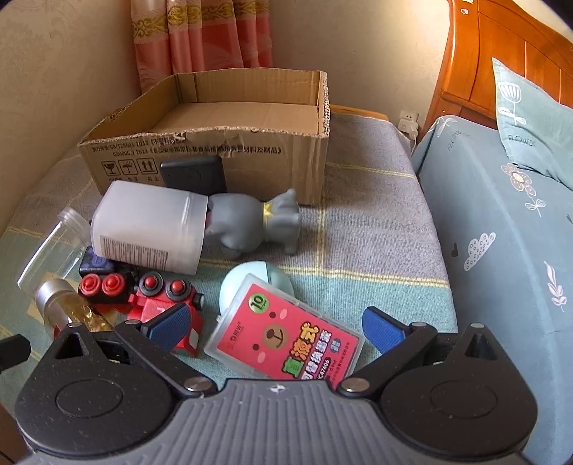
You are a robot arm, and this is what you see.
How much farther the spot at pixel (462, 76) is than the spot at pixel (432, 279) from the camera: forty-two centimetres.
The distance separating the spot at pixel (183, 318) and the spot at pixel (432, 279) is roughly twenty centimetres.
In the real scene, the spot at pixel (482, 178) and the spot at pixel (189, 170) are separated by sixty-nine centimetres, point to point.
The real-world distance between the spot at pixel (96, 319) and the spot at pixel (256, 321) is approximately twelve centimetres.
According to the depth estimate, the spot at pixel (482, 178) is fifty-two centimetres from the camera.
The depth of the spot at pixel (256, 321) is fifteen centimetres.
